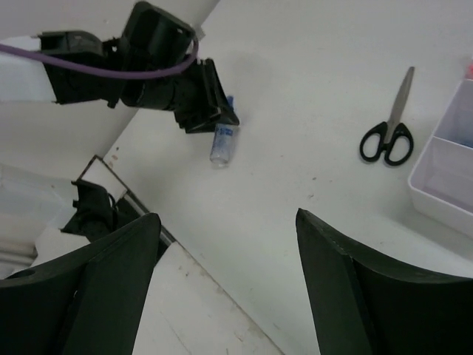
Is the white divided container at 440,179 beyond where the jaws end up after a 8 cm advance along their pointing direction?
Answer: Yes.
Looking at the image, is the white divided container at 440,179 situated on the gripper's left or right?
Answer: Right.
